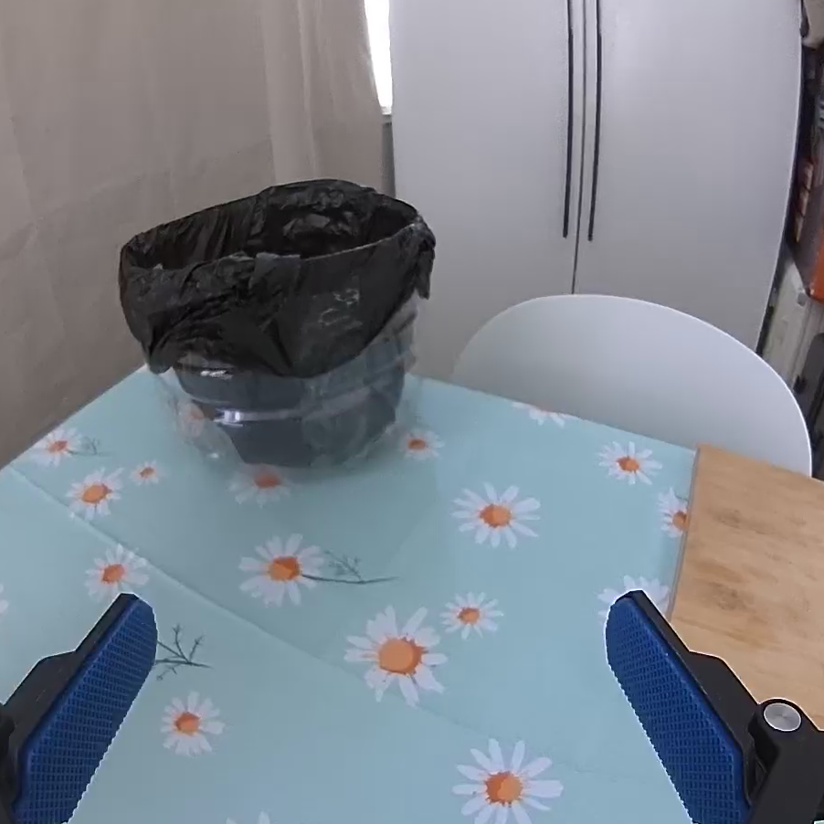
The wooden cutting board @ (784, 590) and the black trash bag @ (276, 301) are 38.4 centimeters apart.
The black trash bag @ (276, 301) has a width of 18.3 centimeters.
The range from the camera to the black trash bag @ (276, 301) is 32.4 centimeters.
